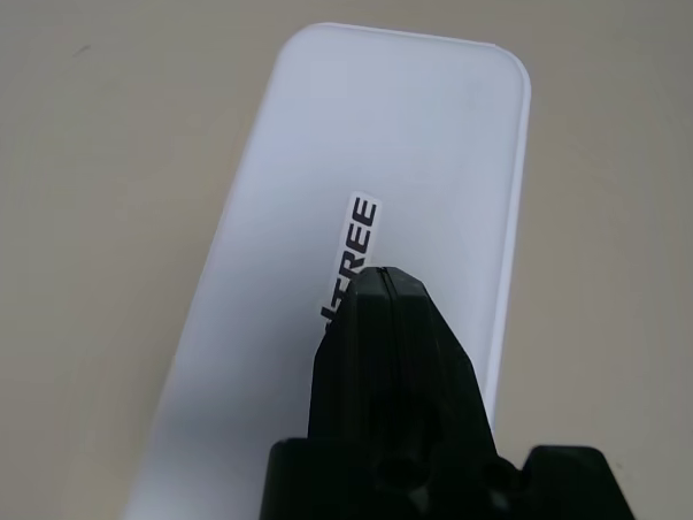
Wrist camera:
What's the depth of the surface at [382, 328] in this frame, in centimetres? 8.2cm
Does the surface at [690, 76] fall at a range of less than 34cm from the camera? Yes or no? yes
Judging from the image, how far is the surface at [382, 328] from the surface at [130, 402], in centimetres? 10.1cm
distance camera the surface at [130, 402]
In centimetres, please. 14.2cm
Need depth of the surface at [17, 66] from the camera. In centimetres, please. 18.8cm
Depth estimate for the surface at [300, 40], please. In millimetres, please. 158mm
